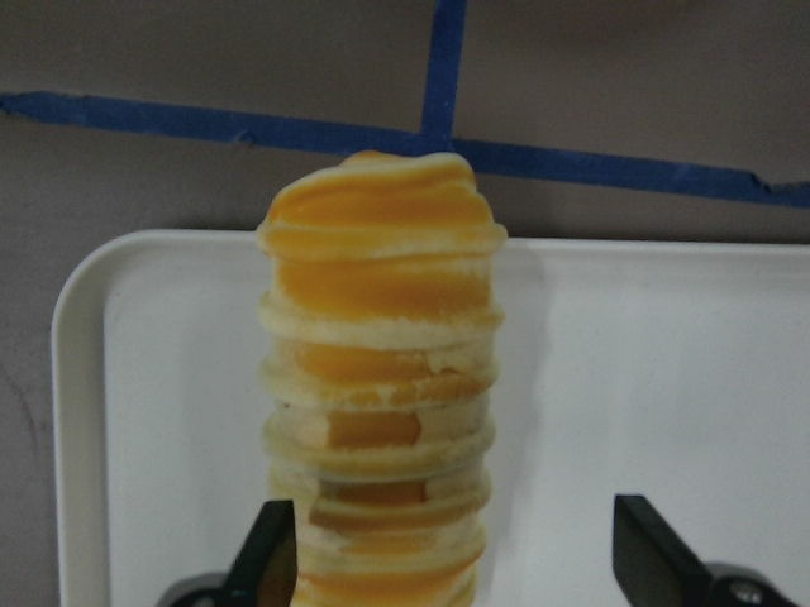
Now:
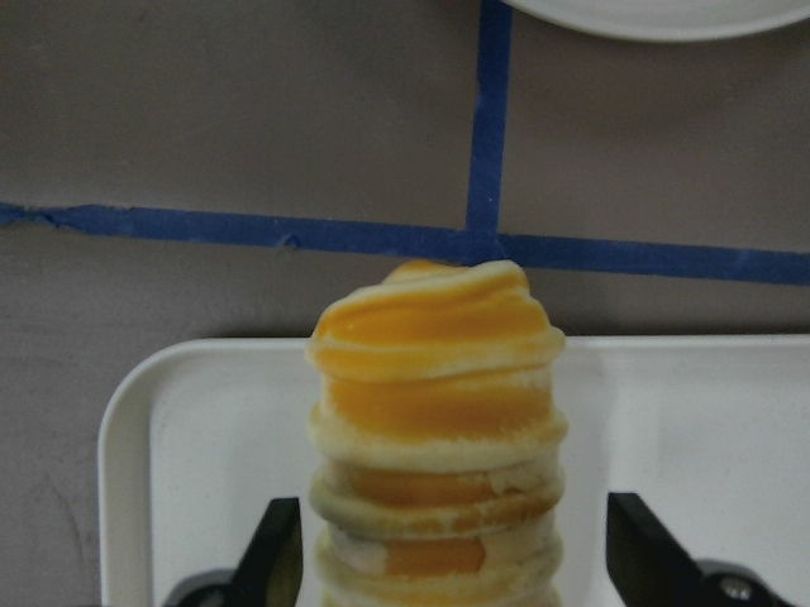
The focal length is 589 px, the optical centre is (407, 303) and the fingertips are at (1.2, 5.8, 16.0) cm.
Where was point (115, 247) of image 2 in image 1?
[68, 136]
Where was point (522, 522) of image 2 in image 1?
[455, 400]
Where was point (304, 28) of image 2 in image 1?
out of view
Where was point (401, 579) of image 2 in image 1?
[342, 450]
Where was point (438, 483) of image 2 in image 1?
[378, 359]
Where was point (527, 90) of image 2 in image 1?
out of view
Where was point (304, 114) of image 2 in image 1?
[263, 7]
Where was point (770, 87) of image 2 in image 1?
[723, 4]
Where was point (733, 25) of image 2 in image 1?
out of view
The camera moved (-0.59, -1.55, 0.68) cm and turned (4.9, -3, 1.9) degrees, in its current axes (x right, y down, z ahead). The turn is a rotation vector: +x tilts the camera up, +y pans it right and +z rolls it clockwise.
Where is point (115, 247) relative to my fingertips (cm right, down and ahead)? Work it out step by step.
In image 1: (68, 136)
Lens distortion: small
With the camera's turn undone = (68, 136) rotated by (-4.9, 3, -1.9) degrees = (110, 203)
Shift in y = 203 − 247 = -44 px
Pixels from centre = 203 − 303 = -100 px
Depth = (focal length × move down − pixels from centre × move ahead) / shift = (589 × (-1.55) − (-100) × 0.68) / (-44) = (-912.95 − (-68)) / (-44) = -844.95 / (-44) = 19.2 cm
Right of the camera = (x − centre x) × depth / focal length = (115 − 407) × 19.2 / 589 = -9.5 cm
Down from the camera = (y − centre y) × depth / focal length = (247 − 303) × 19.2 / 589 = -1.8 cm
From the fingertips = (right, down, depth) − fingertips = (-9.5, -1.8, 19.2) − (1.2, 5.8, 16.0) = (-10.7, -7.6, 3.2) cm
Would closing now pinch that exact spot? no
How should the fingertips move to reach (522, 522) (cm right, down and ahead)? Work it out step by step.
In image 1: (455, 400)
Lens distortion: small
With the camera's turn undone = (455, 400) rotated by (-4.9, 3, -1.9) degrees = (491, 451)
Shift in y = 451 − 522 = -71 px
Pixels from centre = 451 − 303 = 148 px
Depth = (focal length × move down − pixels from centre × move ahead) / shift = (589 × (-1.55) − 148 × 0.68) / (-71) = (-912.95 − 100.64) / (-71) = -1013.59 / (-71) = 14.3 cm
Right of the camera = (x − centre x) × depth / focal length = (522 − 407) × 14.3 / 589 = 2.8 cm
Down from the camera = (y − centre y) × depth / focal length = (522 − 303) × 14.3 / 589 = 5.3 cm
From the fingertips = (right, down, depth) − fingertips = (2.8, 5.3, 14.3) − (1.2, 5.8, 16.0) = (1.6, -0.5, -1.7) cm
Would closing now pinch that exact spot? yes
